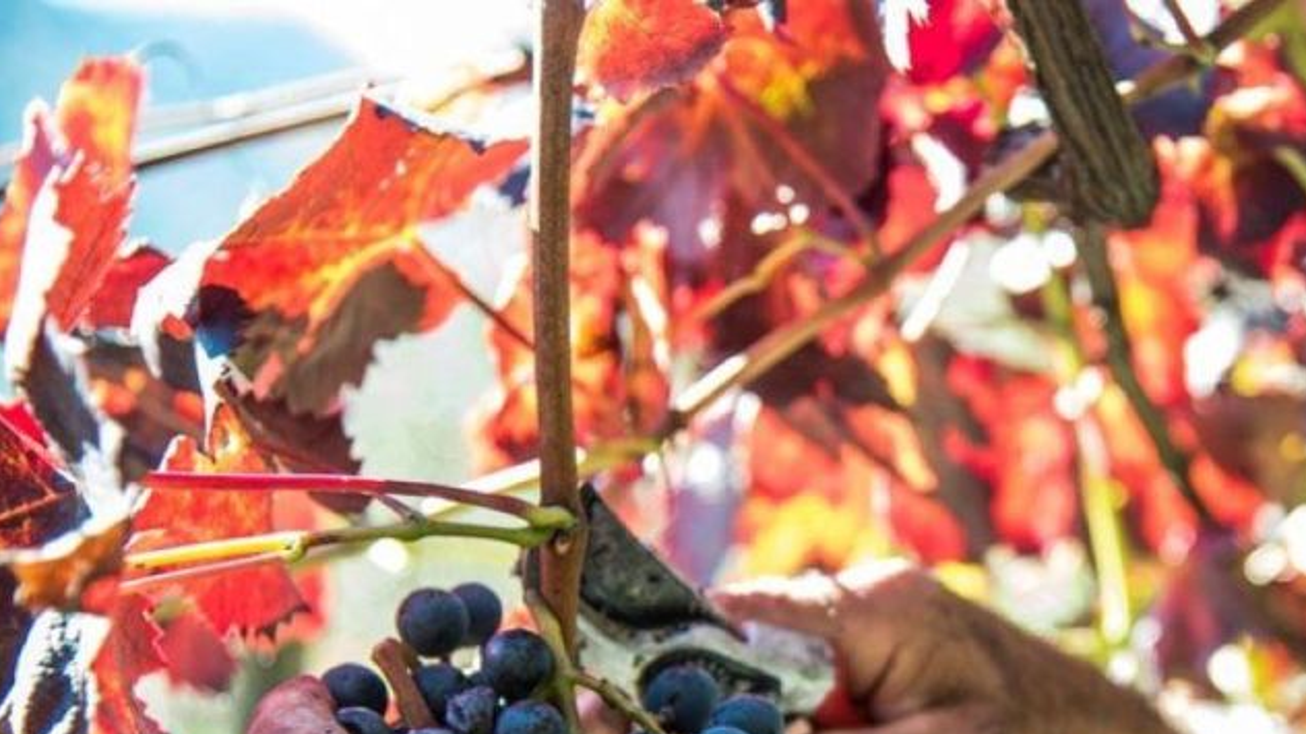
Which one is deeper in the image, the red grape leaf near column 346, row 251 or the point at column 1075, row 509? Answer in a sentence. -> The point at column 1075, row 509 is farther.
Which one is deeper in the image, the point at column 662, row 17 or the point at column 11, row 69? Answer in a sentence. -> The point at column 11, row 69 is farther.
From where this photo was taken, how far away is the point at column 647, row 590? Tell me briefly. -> Close to 71 cm.
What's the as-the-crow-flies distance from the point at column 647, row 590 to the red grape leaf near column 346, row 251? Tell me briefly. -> About 10 cm, straight-line.
